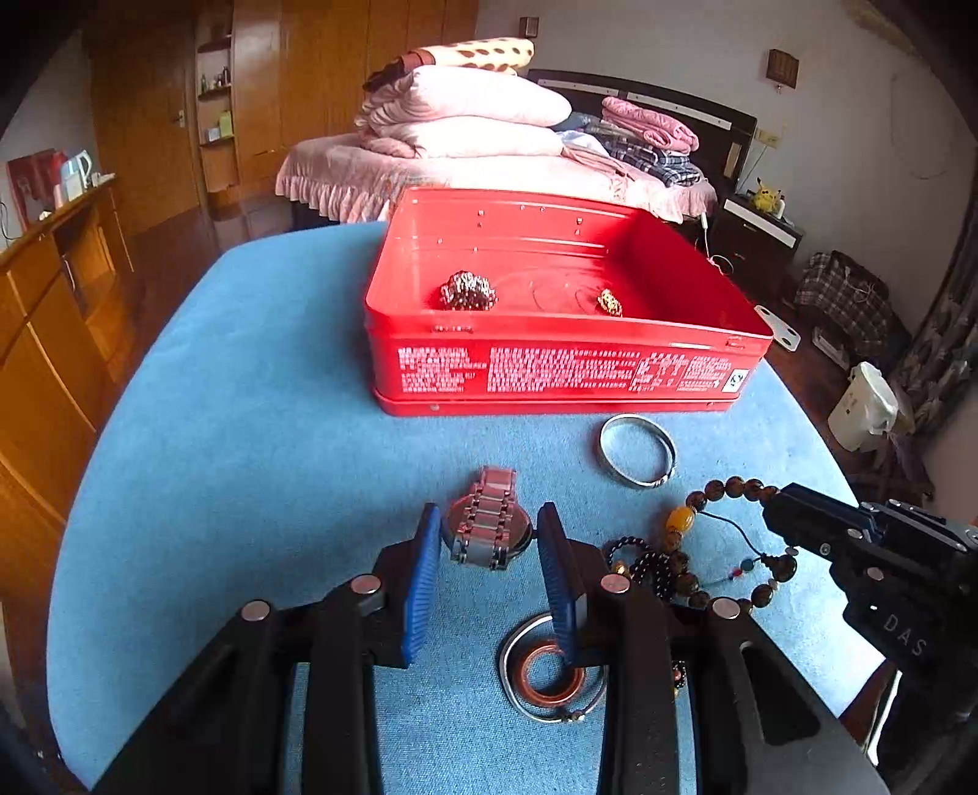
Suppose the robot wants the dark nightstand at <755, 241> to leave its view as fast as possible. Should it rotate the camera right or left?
left
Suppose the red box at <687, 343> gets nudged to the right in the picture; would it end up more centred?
no
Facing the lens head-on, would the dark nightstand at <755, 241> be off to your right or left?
left
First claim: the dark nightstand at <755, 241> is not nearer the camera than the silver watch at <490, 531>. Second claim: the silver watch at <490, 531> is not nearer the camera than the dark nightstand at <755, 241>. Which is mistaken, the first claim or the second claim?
the second claim
